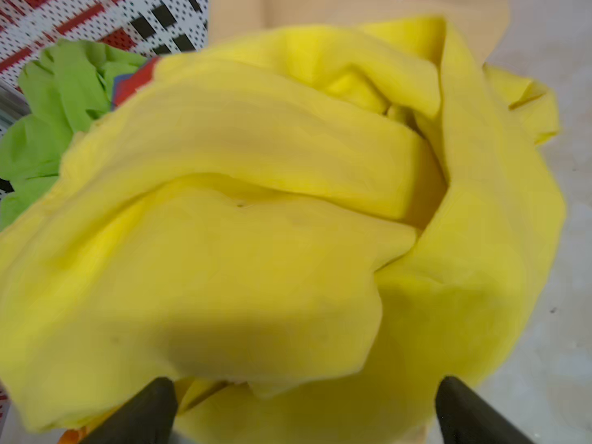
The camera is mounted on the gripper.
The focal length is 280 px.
how far forward along the tool axis is the green cloth located at (x=66, y=83) relative to the finger tips
No need to be exact. Answer: Approximately 9 inches.
Where's the green cloth located at (x=66, y=83) relative to the claw, left or right? Answer: Left.
In the picture from the camera on the wrist, what's the up/down difference between the green cloth located at (x=66, y=83) and the gripper's direction line? No need to be exact. Answer: Up 4 inches.
